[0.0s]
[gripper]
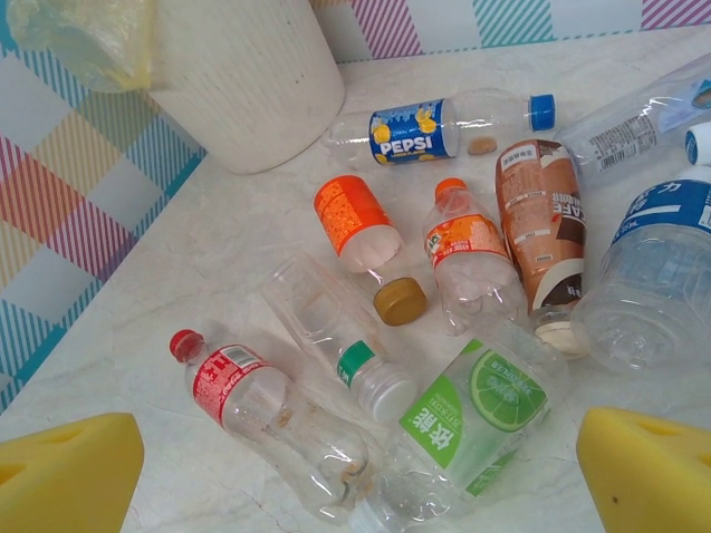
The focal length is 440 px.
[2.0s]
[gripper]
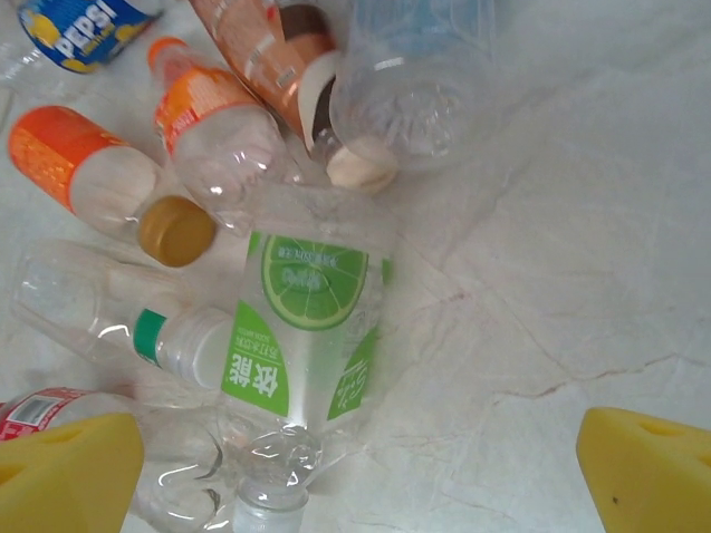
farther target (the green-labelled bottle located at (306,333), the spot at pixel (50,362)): the spot at pixel (50,362)
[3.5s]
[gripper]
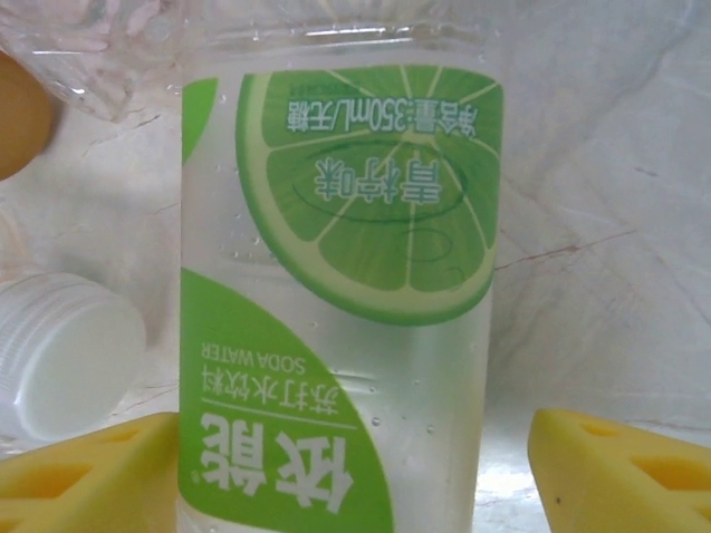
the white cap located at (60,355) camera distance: 0.097m
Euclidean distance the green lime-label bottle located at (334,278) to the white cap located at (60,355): 0.074m
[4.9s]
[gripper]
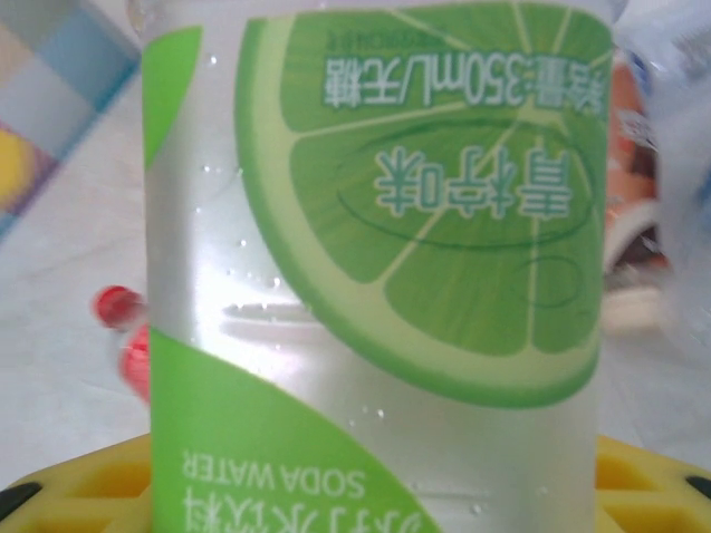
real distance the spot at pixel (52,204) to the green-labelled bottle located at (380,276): 0.562m
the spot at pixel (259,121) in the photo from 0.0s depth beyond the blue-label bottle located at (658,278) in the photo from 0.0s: 0.293m
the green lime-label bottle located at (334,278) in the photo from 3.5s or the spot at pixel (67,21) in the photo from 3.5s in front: the green lime-label bottle located at (334,278) in the photo from 3.5s
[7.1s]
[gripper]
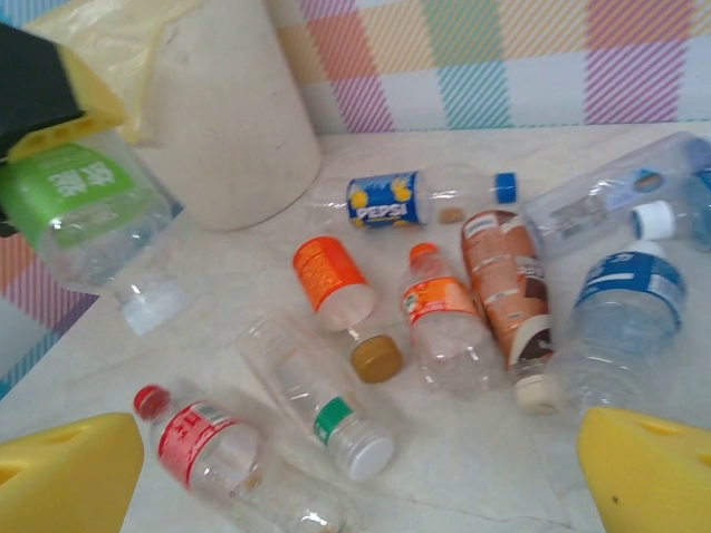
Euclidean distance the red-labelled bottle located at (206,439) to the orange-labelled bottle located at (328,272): 0.169m
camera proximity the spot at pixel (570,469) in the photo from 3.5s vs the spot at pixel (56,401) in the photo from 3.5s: the spot at pixel (570,469) in the photo from 3.5s
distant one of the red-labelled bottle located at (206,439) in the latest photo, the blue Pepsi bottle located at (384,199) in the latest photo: the blue Pepsi bottle
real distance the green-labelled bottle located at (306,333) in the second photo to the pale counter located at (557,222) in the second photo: 0.116m
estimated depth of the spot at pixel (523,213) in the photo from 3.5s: 0.109m
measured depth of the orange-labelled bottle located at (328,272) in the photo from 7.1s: 0.398m
